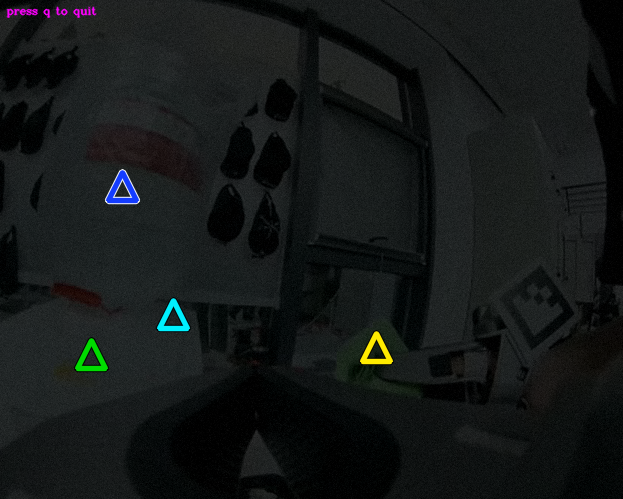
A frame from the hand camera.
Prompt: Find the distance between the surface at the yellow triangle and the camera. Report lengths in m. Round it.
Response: It's about 0.22 metres away.

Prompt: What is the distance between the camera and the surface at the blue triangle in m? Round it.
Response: Its depth is about 0.20 metres.

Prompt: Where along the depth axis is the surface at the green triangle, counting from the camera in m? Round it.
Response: 0.15 metres or so.

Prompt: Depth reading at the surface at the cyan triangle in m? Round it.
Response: Somewhere near 0.34 metres.

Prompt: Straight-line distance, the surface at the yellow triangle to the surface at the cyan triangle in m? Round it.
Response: roughly 0.33 metres

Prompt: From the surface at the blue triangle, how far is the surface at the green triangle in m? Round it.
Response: Close to 0.20 metres.

